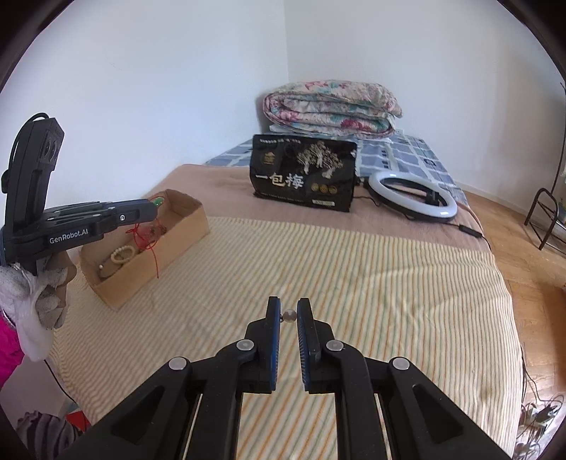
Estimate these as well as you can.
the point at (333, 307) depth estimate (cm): 28.8
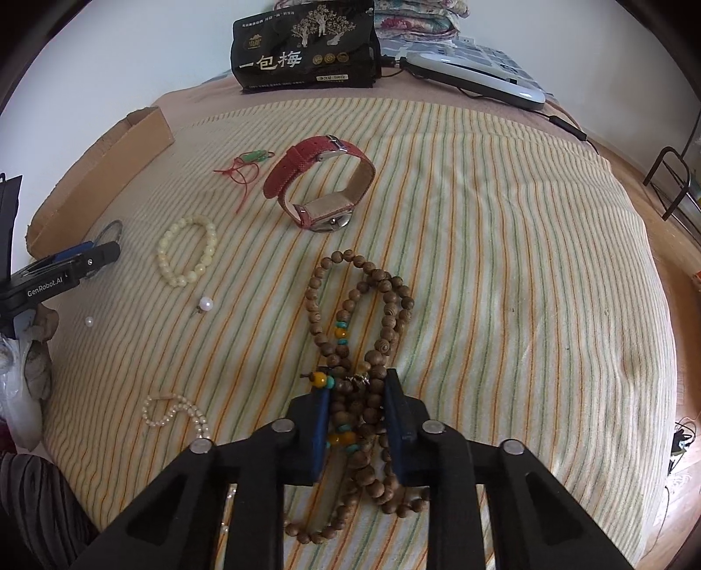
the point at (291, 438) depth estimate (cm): 7.1
